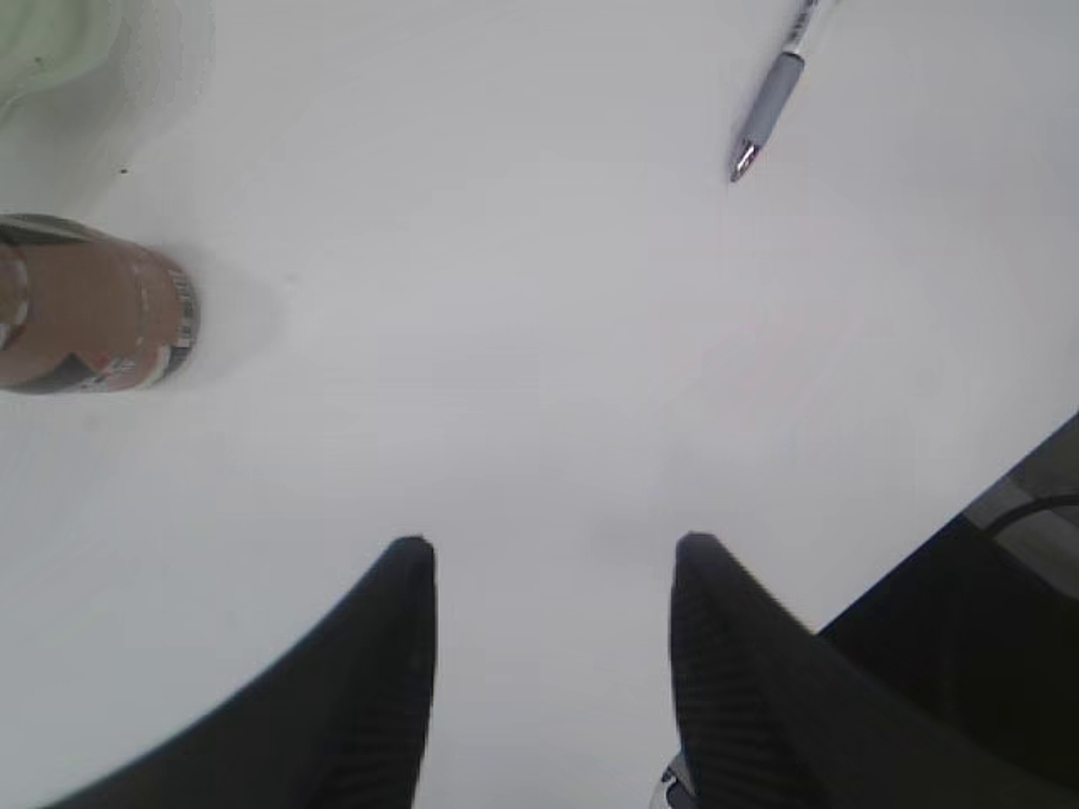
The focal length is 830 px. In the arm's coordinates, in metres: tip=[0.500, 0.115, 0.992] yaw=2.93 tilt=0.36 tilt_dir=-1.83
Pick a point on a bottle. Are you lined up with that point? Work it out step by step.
Bottle: at (98, 312)
Going straight down, the gripper lands at: (539, 446)
Error right in the picture ≈ -0.138 m
Error up in the picture ≈ 0.049 m
Picture right, in the arm's axes = (cos(yaw), sin(yaw)) = (cos(2.93), sin(2.93)) = (-0.978, 0.210)
Picture up, in the arm's axes = (-sin(yaw), cos(yaw)) = (-0.210, -0.978)
Move = error right × picture right + error up × picture up = -0.138 × (-0.978, 0.210) + 0.049 × (-0.210, -0.978) = (0.125, -0.077) m
New position = tip + move = (0.500, 0.115) + (0.125, -0.077) = (0.625, 0.038) m
Distance to move = √(0.125² + (-0.077)²) = 0.147 m
Lined up (within 0.02 m)? 0.147 ≥ 0.02, so no
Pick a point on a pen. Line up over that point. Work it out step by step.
Pen: at (784, 75)
Going straight down, the gripper lands at: (539, 446)
Error right in the picture ≈ 0.101 m
Error up in the picture ≈ 0.155 m
Picture right, in the arm's axes = (cos(yaw), sin(yaw)) = (cos(2.93), sin(2.93)) = (-0.978, 0.210)
Picture up, in the arm's axes = (-sin(yaw), cos(yaw)) = (-0.210, -0.978)
Move = error right × picture right + error up × picture up = 0.101 × (-0.978, 0.210) + 0.155 × (-0.210, -0.978) = (-0.131, -0.130) m
New position = tip + move = (0.500, 0.115) + (-0.131, -0.130) = (0.369, -0.015) m
Distance to move = √((-0.131)² + (-0.130)²) = 0.185 m
Already lined up (within 0.02 m)? 0.185 ≥ 0.02, so no
